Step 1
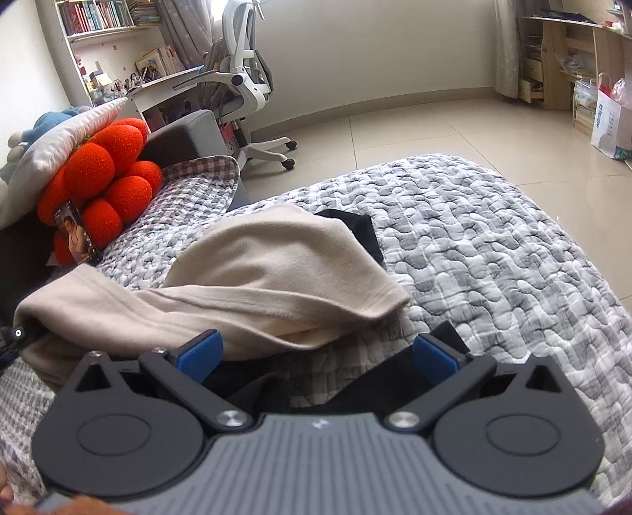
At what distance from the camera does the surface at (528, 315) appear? 17.5 centimetres
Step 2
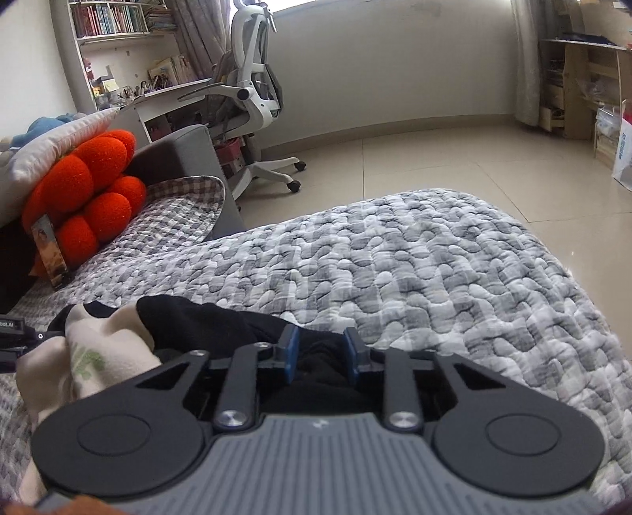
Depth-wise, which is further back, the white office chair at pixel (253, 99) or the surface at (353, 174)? the surface at (353, 174)
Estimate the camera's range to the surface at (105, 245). 54.4 centimetres
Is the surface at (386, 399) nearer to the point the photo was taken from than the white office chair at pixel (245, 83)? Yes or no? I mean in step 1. yes
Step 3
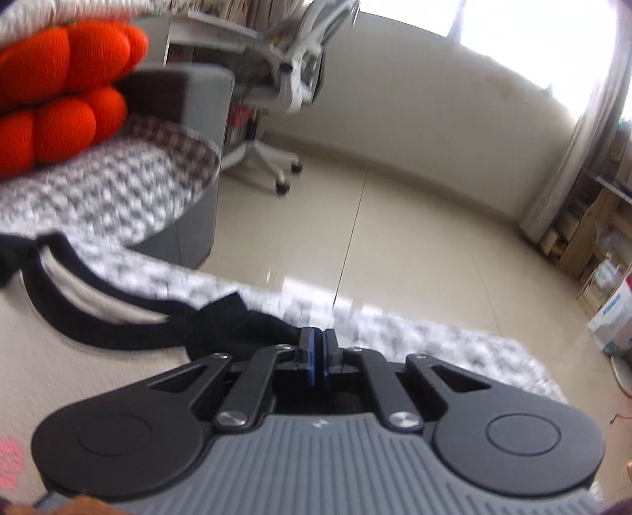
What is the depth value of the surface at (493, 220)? 187.4 centimetres
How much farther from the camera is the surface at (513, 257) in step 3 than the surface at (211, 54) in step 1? 31.2 centimetres
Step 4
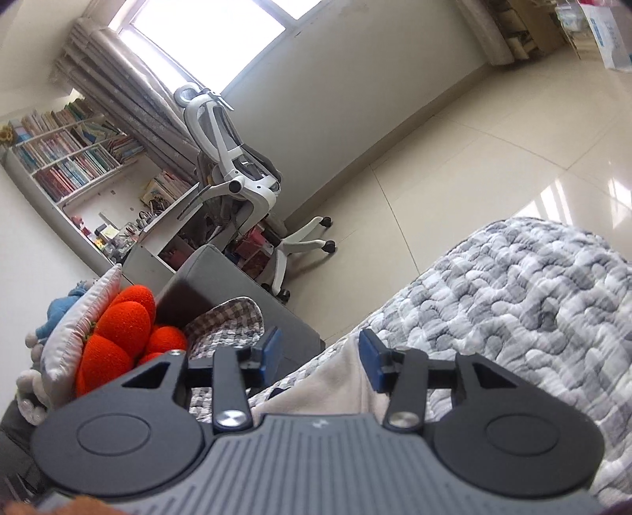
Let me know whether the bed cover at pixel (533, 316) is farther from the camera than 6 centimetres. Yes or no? yes
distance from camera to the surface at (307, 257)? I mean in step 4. 168.1 centimetres
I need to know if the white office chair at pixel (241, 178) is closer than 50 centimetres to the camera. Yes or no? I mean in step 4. no
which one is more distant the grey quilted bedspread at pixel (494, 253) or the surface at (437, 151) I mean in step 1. the surface at (437, 151)
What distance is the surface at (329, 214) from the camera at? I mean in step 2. 33.9 centimetres
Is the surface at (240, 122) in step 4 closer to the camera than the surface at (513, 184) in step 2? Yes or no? no
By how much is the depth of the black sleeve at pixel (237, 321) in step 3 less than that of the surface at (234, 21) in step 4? 135.4 centimetres
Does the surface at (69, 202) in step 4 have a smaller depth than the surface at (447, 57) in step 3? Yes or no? yes
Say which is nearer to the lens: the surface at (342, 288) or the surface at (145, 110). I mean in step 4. the surface at (342, 288)
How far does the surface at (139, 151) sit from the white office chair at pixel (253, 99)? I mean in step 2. 67.5 centimetres
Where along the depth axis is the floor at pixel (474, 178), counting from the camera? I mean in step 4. 101.2 centimetres
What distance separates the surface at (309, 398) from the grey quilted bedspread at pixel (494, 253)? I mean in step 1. 19.4 centimetres
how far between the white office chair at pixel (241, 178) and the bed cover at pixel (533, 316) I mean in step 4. 125.5 centimetres
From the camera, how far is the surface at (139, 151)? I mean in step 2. 66.3 centimetres
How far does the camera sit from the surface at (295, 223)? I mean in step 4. 226.8 centimetres
